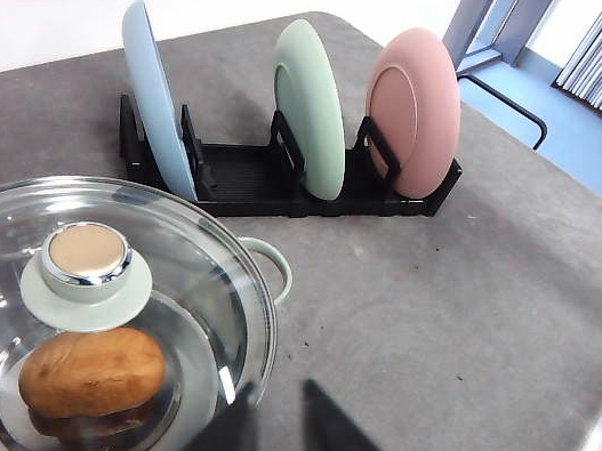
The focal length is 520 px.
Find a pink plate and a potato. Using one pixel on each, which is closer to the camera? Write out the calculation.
Pink plate: pixel (412, 103), depth ≈ 58.7 cm
Potato: pixel (95, 373), depth ≈ 34.4 cm
Depths: 34.4 < 58.7
Closer to the camera: potato
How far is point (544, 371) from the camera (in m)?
0.58
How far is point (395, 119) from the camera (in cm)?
63.5
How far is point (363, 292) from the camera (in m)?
0.59
